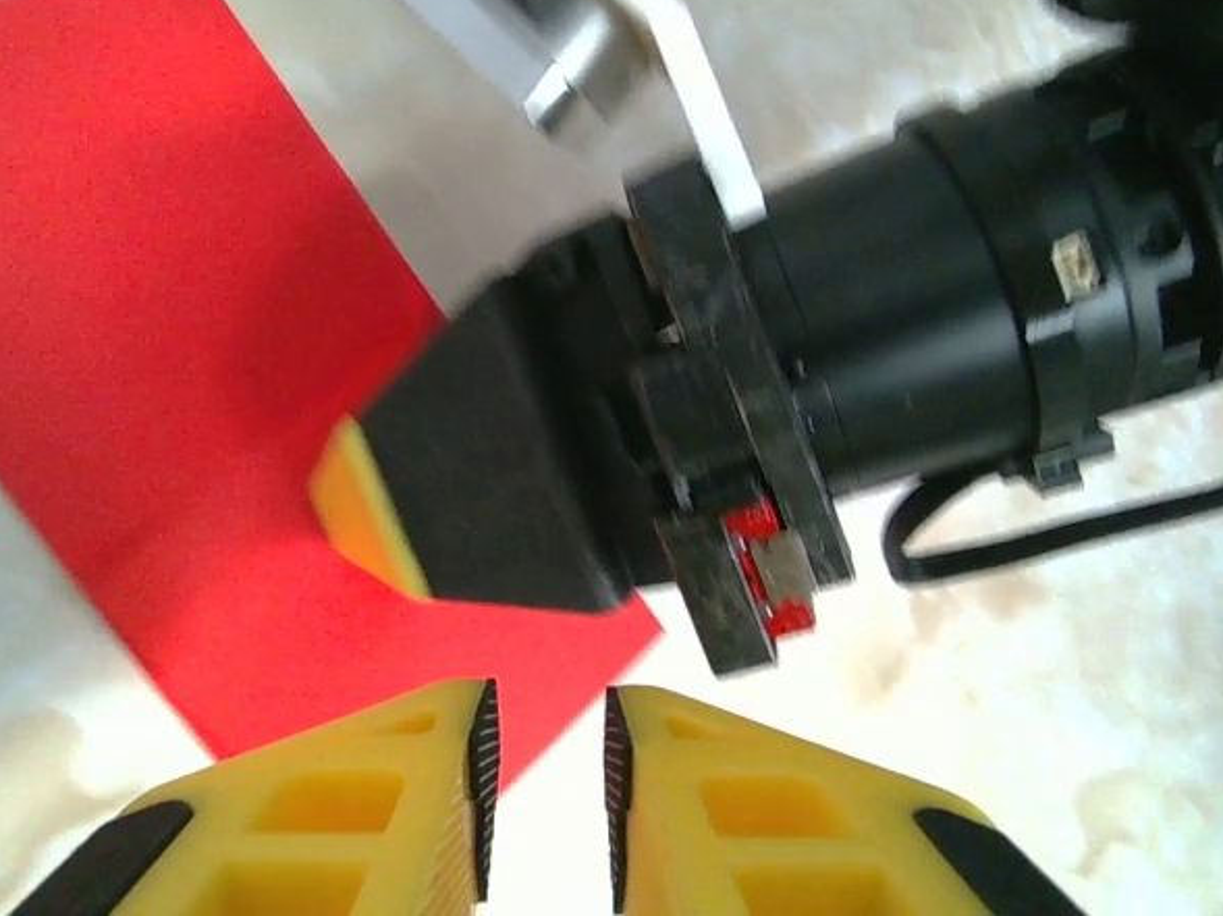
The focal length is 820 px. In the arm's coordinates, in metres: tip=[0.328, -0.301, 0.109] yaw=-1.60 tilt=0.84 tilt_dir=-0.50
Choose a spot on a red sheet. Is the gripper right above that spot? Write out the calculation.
Red sheet: pixel (125, 314)
Spot straight below the gripper: (357, 687)
Gap right in the image: about -0.055 m
Gap up in the image: about 0.074 m
Image right, in the arm's axes = (cos(yaw), sin(yaw)) = (cos(-1.60), sin(-1.60)) = (-0.029, -1.000)
Image up, in the arm's axes = (-sin(yaw), cos(yaw)) = (1.000, -0.029)
Move = gap right * image right + gap up * image up = -0.055 * (-0.029, -1.000) + 0.074 * (1.000, -0.029) = (0.076, 0.053) m
Goal = tip + move = (0.328, -0.301) + (0.076, 0.053) = (0.404, -0.248) m
Length of the move = sqrt(0.076^2 + 0.053^2) = 0.093 m
Lined up (within 0.02 m)? 0.093 >= 0.02, so no
